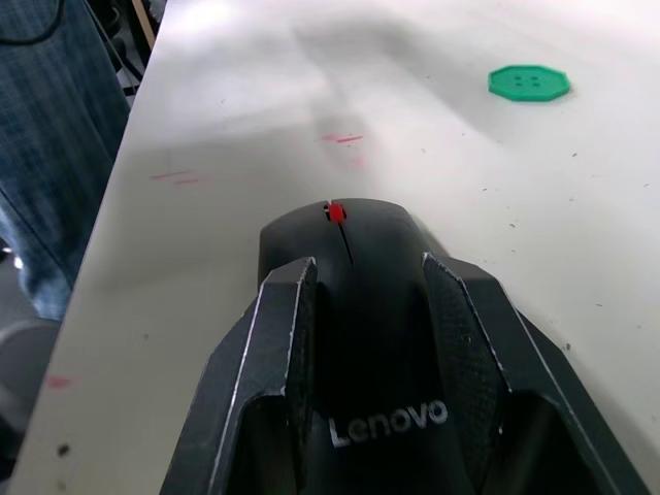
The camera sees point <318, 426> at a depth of 8 cm.
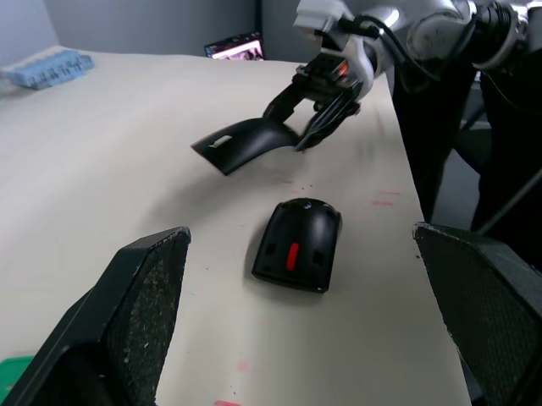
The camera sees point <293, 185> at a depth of 36 cm.
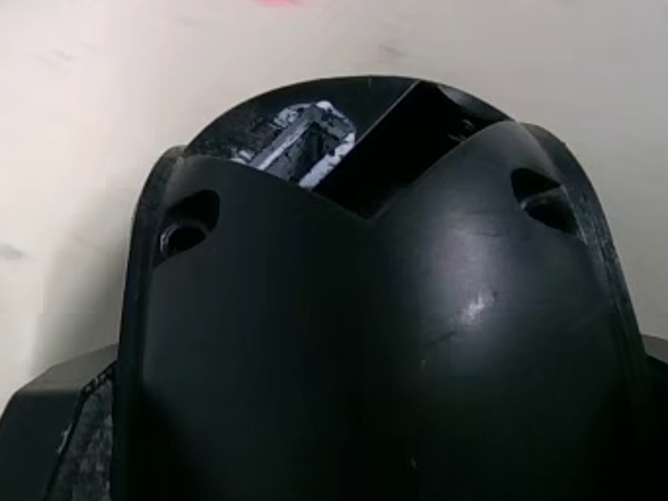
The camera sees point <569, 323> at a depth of 8 cm.
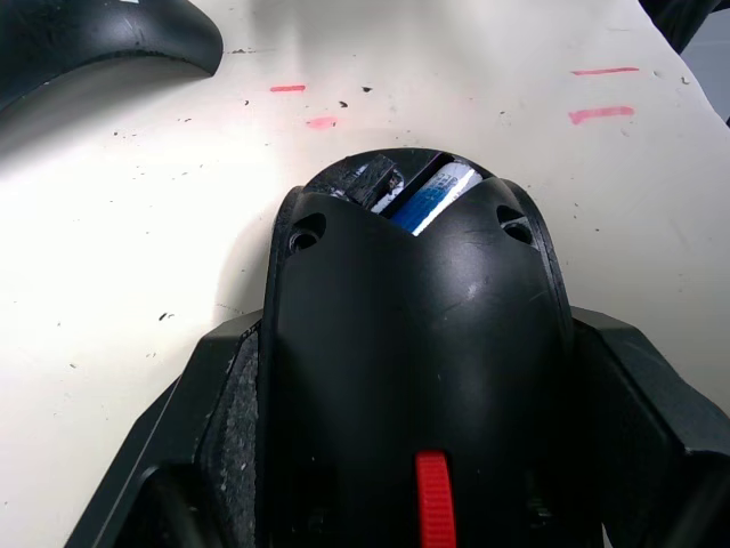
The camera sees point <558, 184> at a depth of 13 cm.
